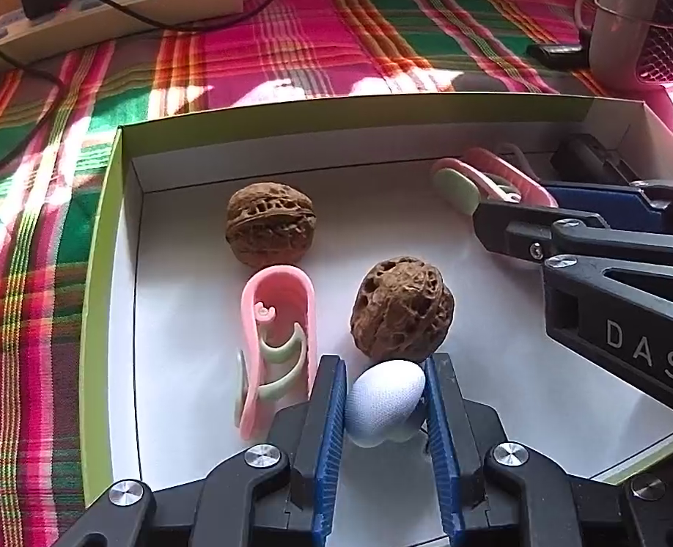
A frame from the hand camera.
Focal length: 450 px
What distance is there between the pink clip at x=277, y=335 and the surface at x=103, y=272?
2.1 inches
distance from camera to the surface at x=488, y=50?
10.5 inches
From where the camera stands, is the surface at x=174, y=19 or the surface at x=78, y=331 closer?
The surface at x=78, y=331
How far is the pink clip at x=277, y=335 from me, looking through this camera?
5.0 inches
